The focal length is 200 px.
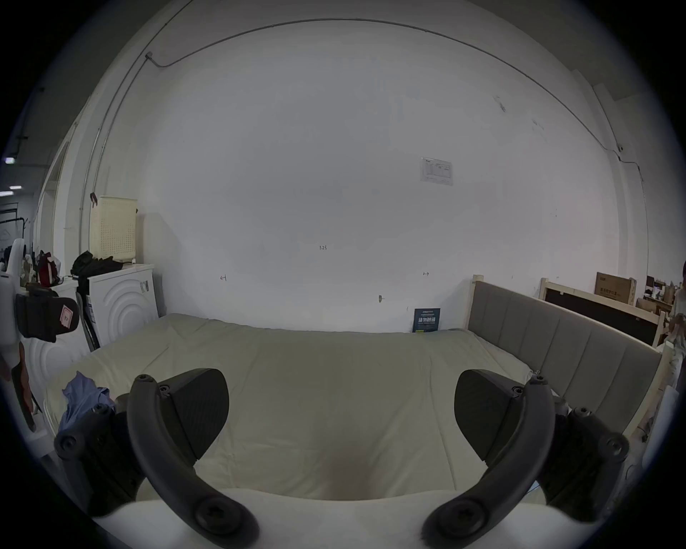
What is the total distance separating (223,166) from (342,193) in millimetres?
806

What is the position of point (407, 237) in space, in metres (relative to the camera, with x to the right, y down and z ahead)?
(0.368, -0.212, 1.116)

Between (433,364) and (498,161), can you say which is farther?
(498,161)

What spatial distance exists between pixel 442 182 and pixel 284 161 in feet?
3.158

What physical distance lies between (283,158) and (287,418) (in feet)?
4.106

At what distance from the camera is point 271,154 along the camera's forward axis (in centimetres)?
104.2

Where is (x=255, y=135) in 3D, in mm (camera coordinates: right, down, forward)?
(-559, -887, 1019)

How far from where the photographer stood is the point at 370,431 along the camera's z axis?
0.432m

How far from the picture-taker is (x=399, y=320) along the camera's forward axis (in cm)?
118.1

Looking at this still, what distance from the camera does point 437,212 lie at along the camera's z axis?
3.591ft

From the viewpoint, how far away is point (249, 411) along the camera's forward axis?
18.07 inches

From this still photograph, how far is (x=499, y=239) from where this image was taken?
1113 millimetres

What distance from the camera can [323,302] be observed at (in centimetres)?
116.1

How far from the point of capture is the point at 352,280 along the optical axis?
1.146m

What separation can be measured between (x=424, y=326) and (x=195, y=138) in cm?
207.9

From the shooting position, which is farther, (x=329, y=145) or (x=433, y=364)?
(x=329, y=145)

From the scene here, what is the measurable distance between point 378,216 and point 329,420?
0.993m

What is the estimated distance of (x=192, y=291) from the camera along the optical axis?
45.43 inches

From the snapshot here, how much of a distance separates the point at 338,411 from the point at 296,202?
1.025 m

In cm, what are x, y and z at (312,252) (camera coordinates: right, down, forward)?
(-17.1, -12.5, 112.4)
